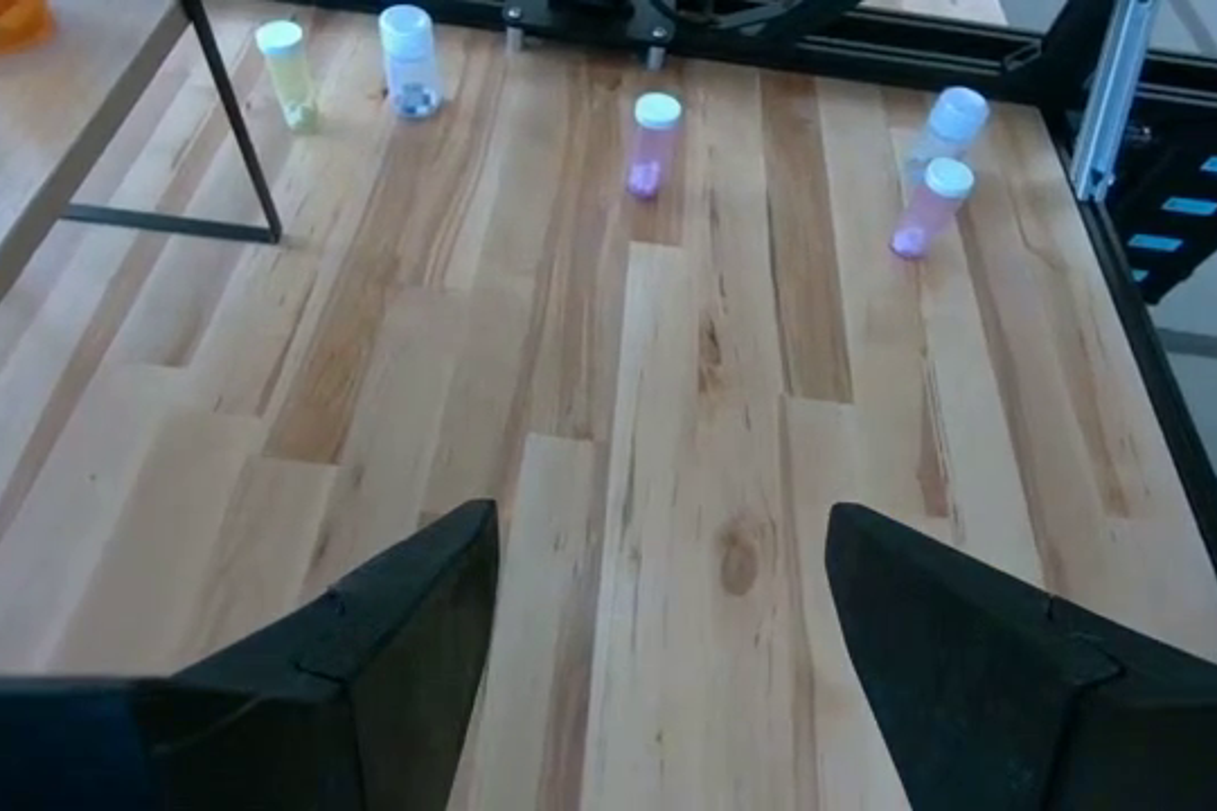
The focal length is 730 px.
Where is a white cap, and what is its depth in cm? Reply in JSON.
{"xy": [659, 109], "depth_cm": 42.6}
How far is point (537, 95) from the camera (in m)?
0.52
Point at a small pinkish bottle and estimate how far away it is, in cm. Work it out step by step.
Pixel: (945, 190)
Endpoints: (904, 255), (959, 160)
Size in pixels = sqrt((959 - 904)^2 + (255 - 160)^2) = 110 px
True size: about 6.4 cm
Distance from the camera = focal length * true size / size in pixels = 730 * 6.4 / 110 = 42.5 cm
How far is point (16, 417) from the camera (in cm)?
35.1
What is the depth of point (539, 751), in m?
0.30
